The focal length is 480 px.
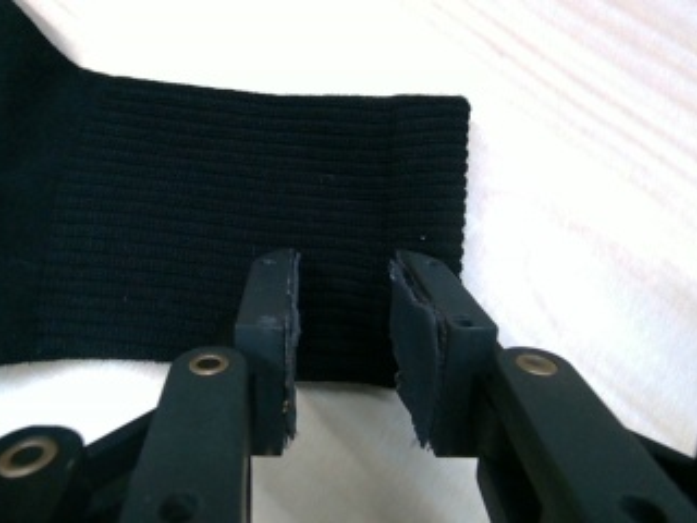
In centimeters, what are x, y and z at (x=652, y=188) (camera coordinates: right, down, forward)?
(8.3, -2.0, 13.8)

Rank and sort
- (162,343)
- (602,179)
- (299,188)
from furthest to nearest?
(602,179)
(299,188)
(162,343)

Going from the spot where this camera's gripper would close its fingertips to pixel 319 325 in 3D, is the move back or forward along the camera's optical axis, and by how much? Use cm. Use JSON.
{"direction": "back", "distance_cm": 1.7}

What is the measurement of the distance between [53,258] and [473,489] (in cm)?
10.4

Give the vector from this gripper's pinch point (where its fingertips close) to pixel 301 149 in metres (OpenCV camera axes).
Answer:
(-0.010, -0.036, 0.013)

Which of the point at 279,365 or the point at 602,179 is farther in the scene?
the point at 602,179

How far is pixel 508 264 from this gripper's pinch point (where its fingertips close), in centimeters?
4.5

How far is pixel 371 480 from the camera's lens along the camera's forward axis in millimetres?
106

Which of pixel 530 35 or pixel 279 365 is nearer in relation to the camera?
pixel 279 365

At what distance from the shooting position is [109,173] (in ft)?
0.385

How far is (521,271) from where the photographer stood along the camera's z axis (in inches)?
4.94

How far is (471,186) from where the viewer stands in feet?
0.429

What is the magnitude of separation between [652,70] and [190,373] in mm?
159

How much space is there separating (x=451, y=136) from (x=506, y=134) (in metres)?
0.020

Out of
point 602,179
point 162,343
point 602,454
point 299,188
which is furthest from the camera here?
point 602,179

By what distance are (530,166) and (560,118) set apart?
0.019 metres

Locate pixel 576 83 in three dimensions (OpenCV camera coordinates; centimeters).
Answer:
(6.6, -5.2, 14.5)

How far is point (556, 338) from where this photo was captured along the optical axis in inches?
4.78

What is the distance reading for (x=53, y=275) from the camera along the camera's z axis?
0.300 feet

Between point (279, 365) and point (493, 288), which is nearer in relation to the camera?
point (279, 365)

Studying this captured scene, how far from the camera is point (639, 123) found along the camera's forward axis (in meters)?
0.144

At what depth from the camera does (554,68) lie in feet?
0.478

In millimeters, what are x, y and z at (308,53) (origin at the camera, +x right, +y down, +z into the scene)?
(-12, -61, 137)

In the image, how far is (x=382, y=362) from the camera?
9.7cm

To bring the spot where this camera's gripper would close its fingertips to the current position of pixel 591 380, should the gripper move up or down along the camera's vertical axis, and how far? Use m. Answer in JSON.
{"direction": "down", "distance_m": 0.022}

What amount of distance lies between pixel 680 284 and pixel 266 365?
0.377ft
